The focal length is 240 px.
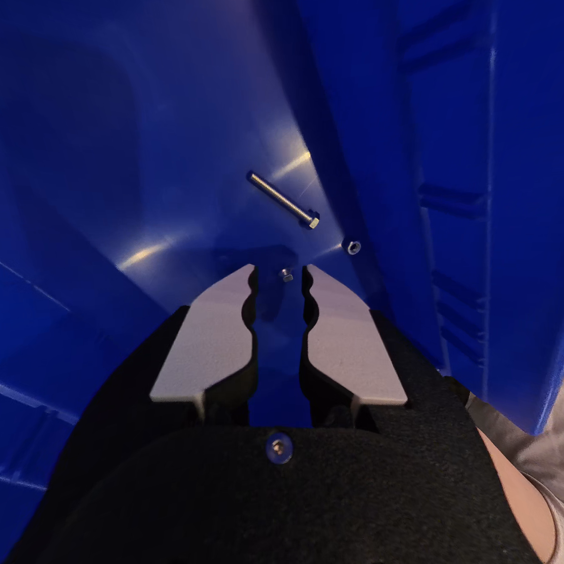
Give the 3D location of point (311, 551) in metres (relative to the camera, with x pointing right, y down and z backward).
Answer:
(0.005, 0.043, -0.037)

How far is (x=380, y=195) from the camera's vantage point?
0.121m

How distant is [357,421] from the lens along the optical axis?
6.5 cm

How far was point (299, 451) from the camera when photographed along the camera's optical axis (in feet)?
0.161

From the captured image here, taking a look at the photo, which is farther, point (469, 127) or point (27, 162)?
point (27, 162)

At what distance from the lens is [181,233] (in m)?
0.133

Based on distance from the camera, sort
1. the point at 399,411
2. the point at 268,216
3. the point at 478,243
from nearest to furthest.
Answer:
the point at 399,411 → the point at 478,243 → the point at 268,216

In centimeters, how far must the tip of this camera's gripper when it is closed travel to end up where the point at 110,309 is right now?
10.7

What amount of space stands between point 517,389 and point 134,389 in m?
0.165

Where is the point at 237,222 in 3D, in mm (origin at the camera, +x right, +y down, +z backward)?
(-26, -34, -136)

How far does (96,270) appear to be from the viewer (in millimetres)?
133

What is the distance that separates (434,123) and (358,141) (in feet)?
0.144

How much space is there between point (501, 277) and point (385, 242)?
66 millimetres

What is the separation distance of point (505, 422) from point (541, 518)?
0.506 ft

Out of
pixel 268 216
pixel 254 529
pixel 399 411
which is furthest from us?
pixel 268 216

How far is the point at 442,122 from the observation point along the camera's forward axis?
72 millimetres

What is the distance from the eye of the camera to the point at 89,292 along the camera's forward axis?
0.453 ft

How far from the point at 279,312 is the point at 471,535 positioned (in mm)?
141

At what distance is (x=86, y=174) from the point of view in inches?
4.35

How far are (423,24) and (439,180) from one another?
0.043 m

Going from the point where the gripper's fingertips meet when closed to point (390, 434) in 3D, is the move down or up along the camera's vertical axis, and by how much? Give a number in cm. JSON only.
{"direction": "down", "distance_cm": 4.4}

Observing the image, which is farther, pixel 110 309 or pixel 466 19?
pixel 110 309

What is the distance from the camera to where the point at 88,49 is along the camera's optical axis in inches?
3.59

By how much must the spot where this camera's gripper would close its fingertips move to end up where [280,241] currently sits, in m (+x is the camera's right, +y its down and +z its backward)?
(0.000, -0.017, -0.003)

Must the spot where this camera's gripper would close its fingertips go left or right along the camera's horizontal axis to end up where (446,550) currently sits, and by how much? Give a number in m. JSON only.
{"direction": "right", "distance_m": 0.027}

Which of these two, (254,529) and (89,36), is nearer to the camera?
(254,529)

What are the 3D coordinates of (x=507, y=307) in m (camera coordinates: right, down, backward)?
(0.087, 0.010, -0.092)
